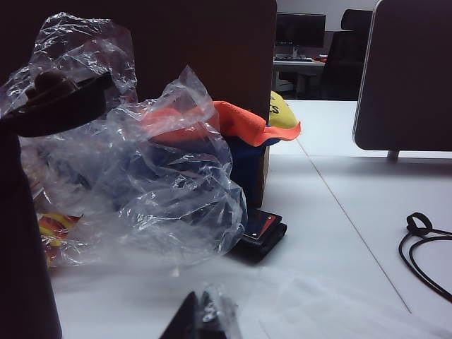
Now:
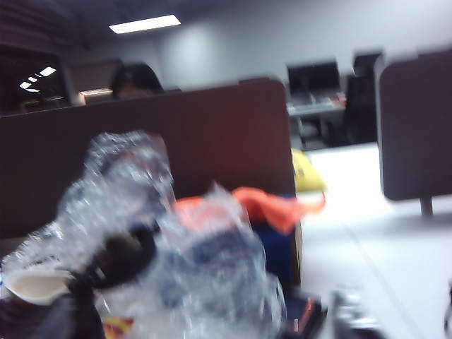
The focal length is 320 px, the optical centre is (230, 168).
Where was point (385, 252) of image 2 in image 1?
[348, 188]
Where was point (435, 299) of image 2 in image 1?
[392, 232]
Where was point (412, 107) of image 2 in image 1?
[403, 47]
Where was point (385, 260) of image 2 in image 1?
[347, 195]
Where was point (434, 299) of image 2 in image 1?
[392, 232]
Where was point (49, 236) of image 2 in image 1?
out of view
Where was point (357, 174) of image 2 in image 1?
[329, 122]
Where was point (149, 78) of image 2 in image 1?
out of view
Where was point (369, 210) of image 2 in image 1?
[338, 153]
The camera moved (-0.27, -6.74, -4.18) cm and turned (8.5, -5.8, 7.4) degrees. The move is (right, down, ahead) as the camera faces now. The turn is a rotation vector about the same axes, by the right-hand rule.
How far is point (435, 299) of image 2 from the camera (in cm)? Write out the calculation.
Same point in image 1: (392, 232)
Lens distortion: small
With the camera's turn undone = (392, 232) rotated by (-8.5, 5.8, -7.4) degrees = (453, 263)
Parallax in y = 263 - 299 = -36 px
Pixels from centre = 263 - 168 = 95 px
Depth = (focal length * move down - pixels from centre * move ahead) / parallax = (320 * (-6.74) - 95 * (-4.18)) / (-36) = (-2156.8 - (-397.1)) / (-36) = -1759.7 / (-36) = 48.9 cm
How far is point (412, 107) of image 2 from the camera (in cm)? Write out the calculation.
Same point in image 1: (403, 47)
Lens distortion: small
With the camera's turn undone = (403, 47) rotated by (-8.5, 5.8, -7.4) degrees = (423, 70)
Parallax in y = 70 - 107 = -37 px
Pixels from centre = 70 - 168 = -98 px
Depth = (focal length * move down - pixels from centre * move ahead) / parallax = (320 * (-6.74) - (-98) * (-4.18)) / (-37) = (-2156.8 - 409.64) / (-37) = -2566.44 / (-37) = 69.4 cm
